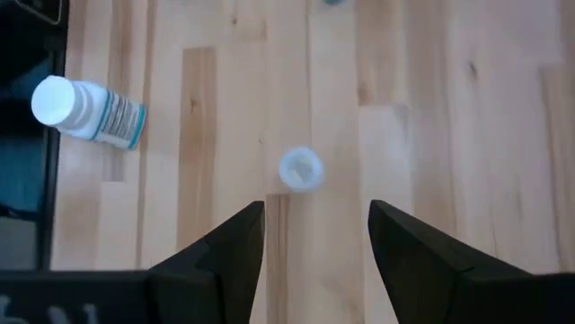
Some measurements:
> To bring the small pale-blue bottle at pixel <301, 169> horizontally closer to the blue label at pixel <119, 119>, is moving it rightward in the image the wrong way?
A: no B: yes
B
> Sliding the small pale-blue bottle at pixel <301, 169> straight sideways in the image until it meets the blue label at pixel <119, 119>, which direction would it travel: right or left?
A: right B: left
B
